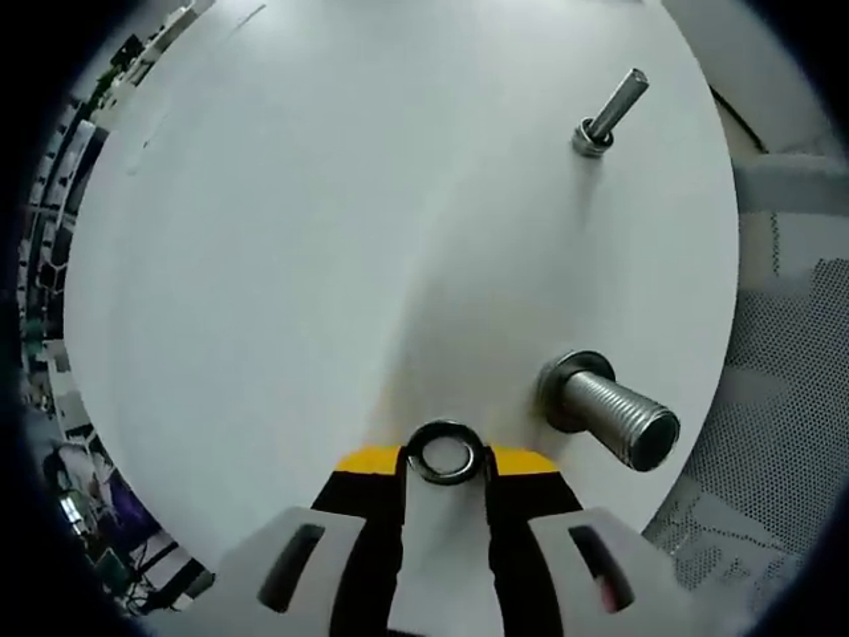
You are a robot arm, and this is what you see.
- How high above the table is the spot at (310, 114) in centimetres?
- 0 cm.
